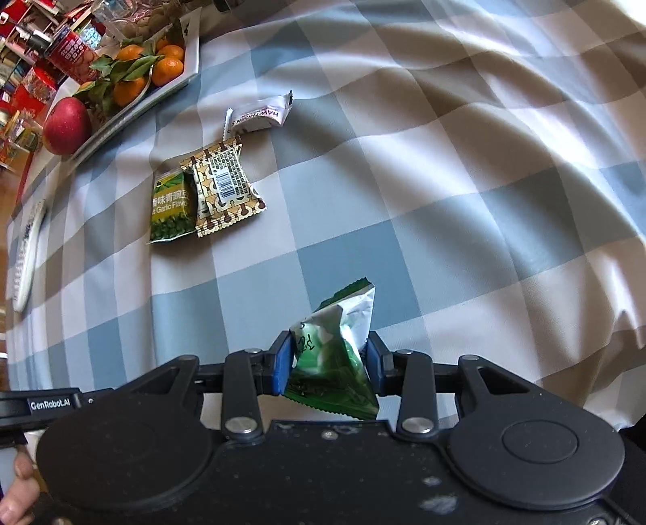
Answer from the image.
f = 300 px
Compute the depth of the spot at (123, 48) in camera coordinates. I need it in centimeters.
around 25.4 centimeters
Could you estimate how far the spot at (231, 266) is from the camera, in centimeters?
around 20.4 centimeters
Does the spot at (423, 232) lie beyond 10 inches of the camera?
no
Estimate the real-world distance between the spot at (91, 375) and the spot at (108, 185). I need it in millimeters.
around 209 millimeters
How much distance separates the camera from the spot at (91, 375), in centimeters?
around 22.0 centimeters
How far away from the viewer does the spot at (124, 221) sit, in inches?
around 9.7 inches
